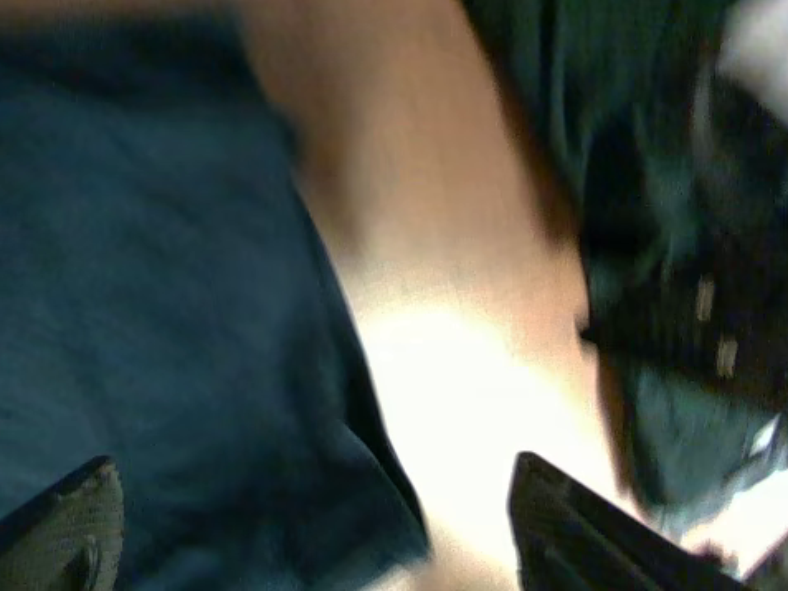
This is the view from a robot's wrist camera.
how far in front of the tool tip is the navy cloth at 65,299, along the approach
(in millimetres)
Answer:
129 mm
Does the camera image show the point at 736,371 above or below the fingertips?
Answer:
Above
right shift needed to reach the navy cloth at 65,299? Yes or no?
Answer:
No
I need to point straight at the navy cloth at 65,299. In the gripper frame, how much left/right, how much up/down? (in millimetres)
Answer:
106 mm left; 28 mm down
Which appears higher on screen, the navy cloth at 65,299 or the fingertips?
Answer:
The navy cloth at 65,299
